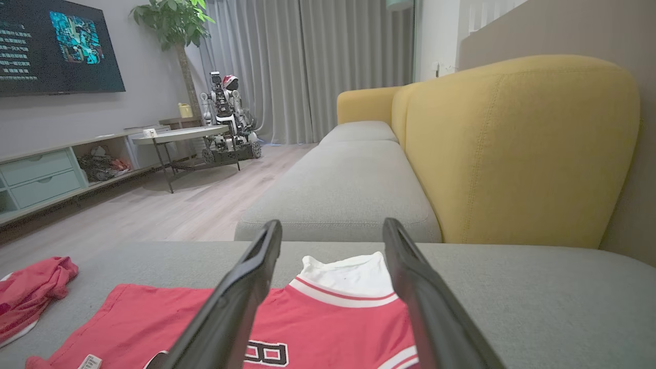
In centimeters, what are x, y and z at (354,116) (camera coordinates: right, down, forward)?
(26.9, -69.5, 262.6)

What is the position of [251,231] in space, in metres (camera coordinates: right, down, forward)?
(-0.203, 0.126, 0.675)

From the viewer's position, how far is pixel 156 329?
30.2 cm

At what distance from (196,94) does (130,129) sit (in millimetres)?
971

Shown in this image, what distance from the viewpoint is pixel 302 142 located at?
367.2 centimetres

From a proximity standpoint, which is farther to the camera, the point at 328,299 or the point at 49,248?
the point at 49,248

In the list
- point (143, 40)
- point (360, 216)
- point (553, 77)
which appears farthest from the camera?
point (143, 40)

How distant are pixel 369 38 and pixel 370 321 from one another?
346.7cm

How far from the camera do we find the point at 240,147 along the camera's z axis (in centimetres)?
286.2

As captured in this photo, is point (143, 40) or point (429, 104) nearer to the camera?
point (429, 104)

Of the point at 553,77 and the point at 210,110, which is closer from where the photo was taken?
the point at 553,77

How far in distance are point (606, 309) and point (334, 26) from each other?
11.677 ft

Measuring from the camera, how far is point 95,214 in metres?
1.760

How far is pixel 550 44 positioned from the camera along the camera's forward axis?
683 millimetres

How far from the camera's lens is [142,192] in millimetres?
2164

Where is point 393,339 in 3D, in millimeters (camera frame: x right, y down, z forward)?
(67, 161, 260)

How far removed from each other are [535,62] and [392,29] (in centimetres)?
308.9

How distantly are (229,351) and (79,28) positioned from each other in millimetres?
2985

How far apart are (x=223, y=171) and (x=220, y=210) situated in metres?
1.053

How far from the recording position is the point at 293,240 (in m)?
0.655

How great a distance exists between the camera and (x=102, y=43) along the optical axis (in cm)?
209.7

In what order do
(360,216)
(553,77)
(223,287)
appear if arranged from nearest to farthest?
(223,287) → (553,77) → (360,216)

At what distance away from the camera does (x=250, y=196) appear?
5.882 ft
